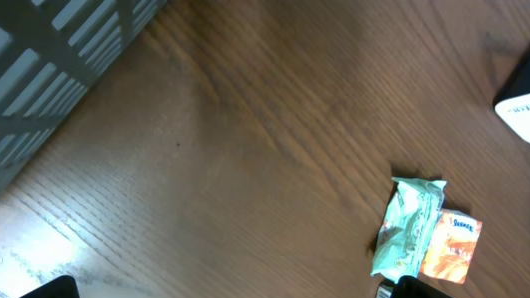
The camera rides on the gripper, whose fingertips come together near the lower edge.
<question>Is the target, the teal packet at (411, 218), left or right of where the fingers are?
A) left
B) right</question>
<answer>B</answer>
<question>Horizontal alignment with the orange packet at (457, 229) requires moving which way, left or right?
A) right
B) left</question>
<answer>A</answer>
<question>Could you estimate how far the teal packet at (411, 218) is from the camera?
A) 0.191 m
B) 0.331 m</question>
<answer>B</answer>
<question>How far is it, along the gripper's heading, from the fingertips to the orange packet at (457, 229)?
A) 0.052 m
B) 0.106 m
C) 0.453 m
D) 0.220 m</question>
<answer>D</answer>
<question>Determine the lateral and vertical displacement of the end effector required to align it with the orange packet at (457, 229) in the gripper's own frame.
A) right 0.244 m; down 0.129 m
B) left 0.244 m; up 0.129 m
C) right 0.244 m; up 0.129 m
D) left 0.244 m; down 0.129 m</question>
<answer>A</answer>
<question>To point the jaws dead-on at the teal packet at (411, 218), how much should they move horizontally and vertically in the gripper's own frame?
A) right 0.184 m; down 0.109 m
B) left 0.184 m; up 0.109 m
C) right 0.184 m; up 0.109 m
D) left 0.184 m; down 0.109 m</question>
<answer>A</answer>
